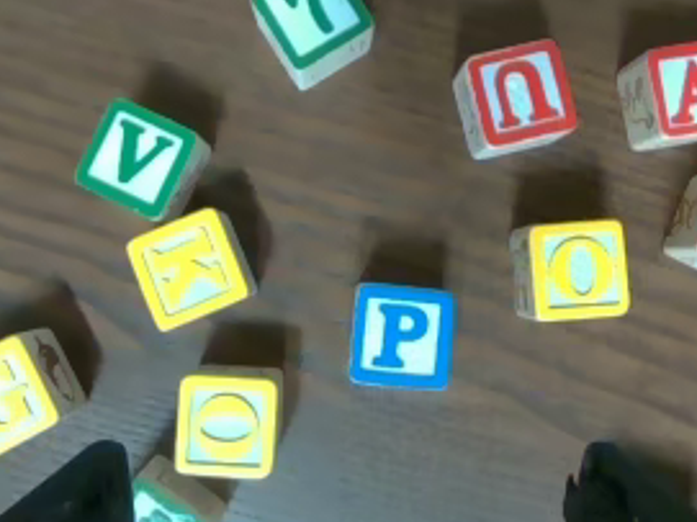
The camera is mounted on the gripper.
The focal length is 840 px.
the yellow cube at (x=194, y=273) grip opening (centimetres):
3.2
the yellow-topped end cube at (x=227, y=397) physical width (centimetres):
3.0
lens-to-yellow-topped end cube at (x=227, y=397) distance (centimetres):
25.4
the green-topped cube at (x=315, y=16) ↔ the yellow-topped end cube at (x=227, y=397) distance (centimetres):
12.1
